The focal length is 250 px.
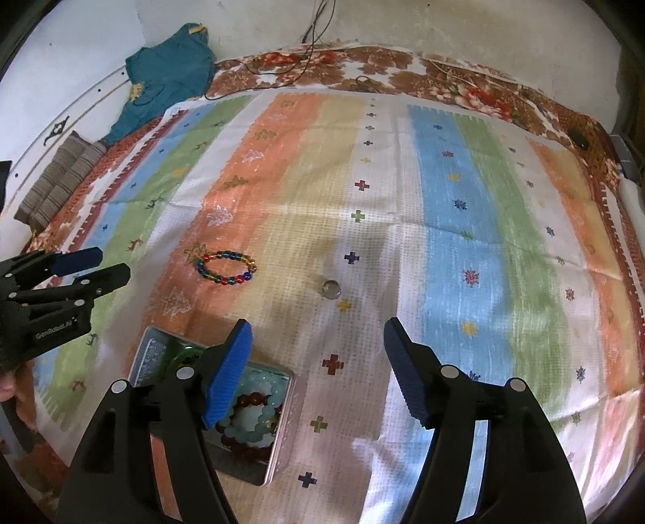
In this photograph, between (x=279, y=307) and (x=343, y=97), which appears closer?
(x=279, y=307)

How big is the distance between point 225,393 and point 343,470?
157 mm

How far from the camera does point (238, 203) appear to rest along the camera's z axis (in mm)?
329

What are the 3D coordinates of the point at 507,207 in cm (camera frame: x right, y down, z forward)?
(28.9, -8.8, 29.9)

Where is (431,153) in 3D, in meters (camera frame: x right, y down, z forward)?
(0.186, -0.188, 0.363)

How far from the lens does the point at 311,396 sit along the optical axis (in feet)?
0.658

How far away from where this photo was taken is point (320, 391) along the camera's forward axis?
202 mm

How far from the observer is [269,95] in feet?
1.703

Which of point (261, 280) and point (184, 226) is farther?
point (184, 226)

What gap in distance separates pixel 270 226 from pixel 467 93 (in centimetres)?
68.1

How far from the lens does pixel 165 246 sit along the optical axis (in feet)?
0.976

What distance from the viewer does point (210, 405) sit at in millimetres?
66

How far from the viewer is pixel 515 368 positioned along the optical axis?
0.188 metres

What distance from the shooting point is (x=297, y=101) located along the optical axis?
48.5cm

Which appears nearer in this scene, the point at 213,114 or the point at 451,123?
the point at 451,123

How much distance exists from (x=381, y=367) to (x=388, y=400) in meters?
0.032

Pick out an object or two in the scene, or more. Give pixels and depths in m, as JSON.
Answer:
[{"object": "tin", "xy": [278, 435], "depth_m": 0.130}, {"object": "striped cloth", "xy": [379, 226], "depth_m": 0.287}]

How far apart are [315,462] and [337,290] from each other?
0.171 m
